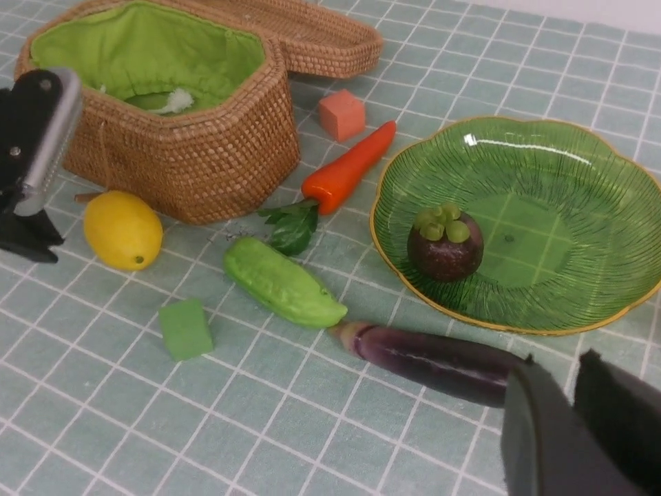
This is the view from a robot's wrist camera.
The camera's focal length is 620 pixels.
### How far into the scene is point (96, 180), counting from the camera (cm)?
about 65 cm

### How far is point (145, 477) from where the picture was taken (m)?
about 0.46 m

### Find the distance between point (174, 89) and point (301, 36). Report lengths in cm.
about 16 cm

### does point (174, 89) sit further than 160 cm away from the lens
no

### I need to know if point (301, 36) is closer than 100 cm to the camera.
yes

